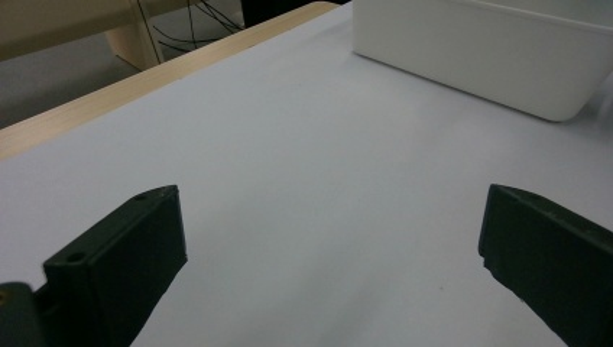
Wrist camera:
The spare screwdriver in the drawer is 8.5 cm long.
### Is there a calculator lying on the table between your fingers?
No, there isn't.

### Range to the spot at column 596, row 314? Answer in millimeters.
65

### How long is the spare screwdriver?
The spare screwdriver is 8.5 cm long.

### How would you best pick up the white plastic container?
Grip it by its rim.

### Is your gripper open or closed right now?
My gripper is open, with a wide gap between its two fingers.

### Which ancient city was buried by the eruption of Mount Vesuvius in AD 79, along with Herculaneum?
Pompeii

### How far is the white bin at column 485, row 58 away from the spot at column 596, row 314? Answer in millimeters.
321

